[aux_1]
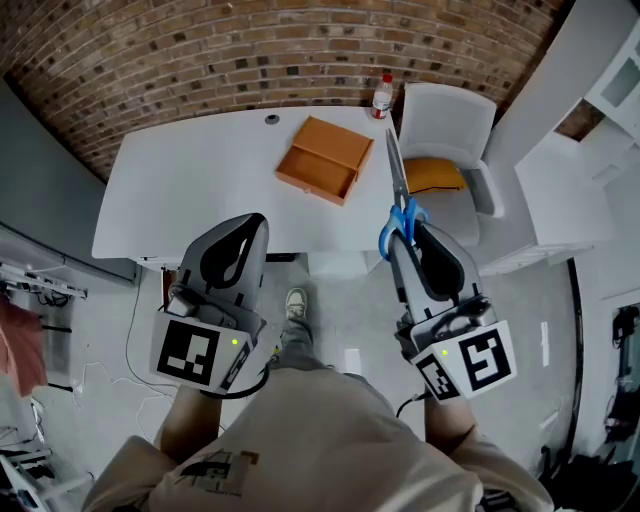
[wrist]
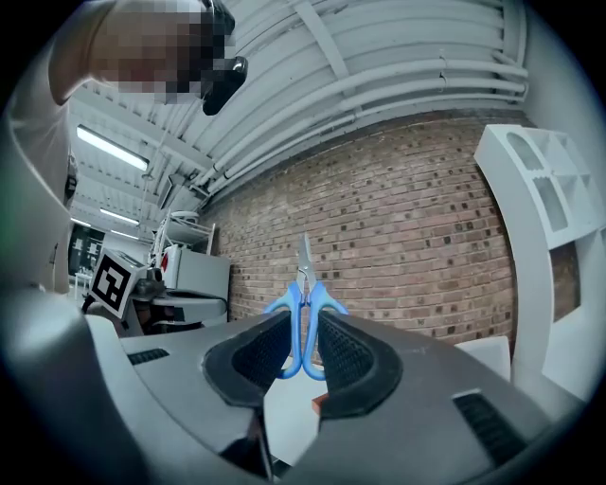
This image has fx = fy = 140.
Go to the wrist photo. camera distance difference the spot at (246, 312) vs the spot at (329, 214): 190 mm.
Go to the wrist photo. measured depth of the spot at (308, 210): 1095 mm.
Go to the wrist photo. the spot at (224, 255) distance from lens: 1572 mm.
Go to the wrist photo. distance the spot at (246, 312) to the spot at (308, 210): 1052 mm.
